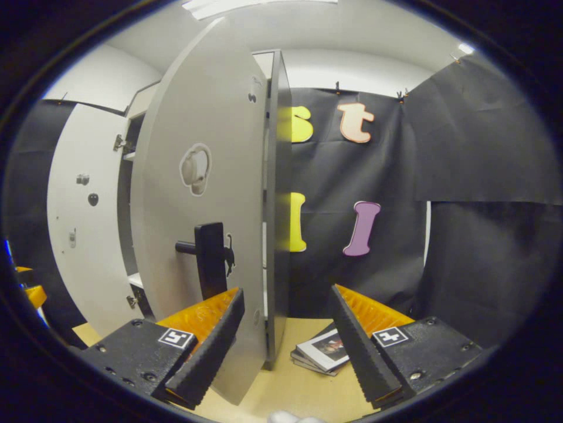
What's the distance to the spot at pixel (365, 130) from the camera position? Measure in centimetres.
79.2 cm from the camera.
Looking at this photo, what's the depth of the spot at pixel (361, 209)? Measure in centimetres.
81.4 cm from the camera.
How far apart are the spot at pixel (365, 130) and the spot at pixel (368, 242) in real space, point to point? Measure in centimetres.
Around 62.9 cm.
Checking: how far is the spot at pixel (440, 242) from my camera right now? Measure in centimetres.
The spot at pixel (440, 242) sits about 59.0 cm away.
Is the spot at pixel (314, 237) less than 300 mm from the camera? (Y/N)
N.
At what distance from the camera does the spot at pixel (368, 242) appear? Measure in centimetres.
About 81.7 cm.
